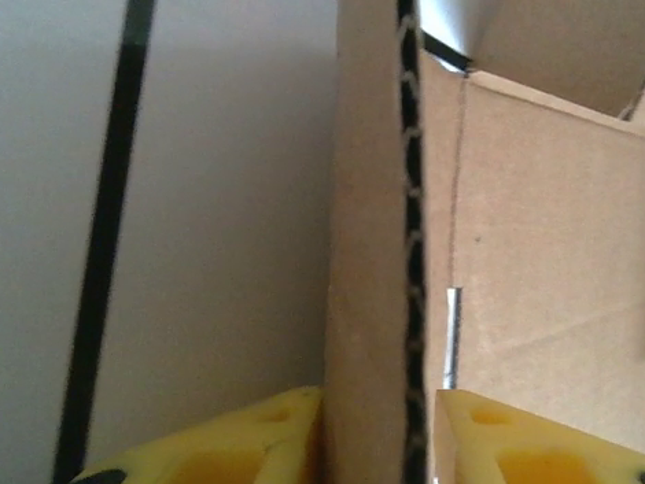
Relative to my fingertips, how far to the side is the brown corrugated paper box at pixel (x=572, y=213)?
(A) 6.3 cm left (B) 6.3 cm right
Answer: B
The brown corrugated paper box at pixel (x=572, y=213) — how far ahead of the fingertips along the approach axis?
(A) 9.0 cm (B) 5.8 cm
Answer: A
